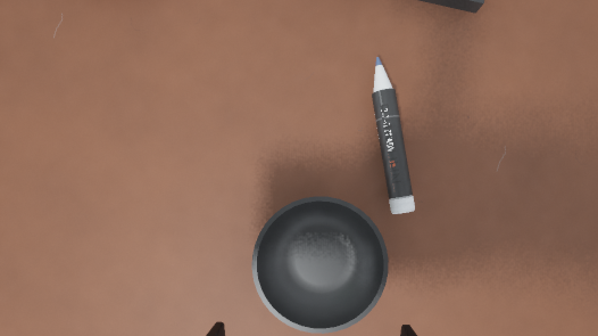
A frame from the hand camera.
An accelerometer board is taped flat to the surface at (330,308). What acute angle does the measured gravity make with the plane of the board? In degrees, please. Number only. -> 46
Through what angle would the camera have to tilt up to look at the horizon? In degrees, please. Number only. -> 84
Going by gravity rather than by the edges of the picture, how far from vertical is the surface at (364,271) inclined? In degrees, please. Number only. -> 49
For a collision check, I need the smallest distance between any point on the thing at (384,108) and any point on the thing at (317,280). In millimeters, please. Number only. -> 18
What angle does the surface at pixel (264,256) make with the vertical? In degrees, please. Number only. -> 33
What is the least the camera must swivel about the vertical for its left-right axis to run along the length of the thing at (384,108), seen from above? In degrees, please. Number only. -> 81
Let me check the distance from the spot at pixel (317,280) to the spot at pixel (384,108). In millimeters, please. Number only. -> 121
